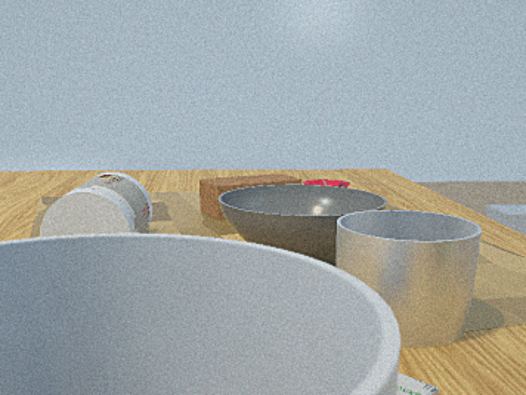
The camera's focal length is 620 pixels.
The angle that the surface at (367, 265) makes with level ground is 88 deg.
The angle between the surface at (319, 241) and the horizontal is 51 deg.
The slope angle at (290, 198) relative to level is 62 deg.
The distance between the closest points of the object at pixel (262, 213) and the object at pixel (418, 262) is 40 millimeters.
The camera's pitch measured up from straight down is 79 deg.
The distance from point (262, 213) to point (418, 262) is 135 millimeters.
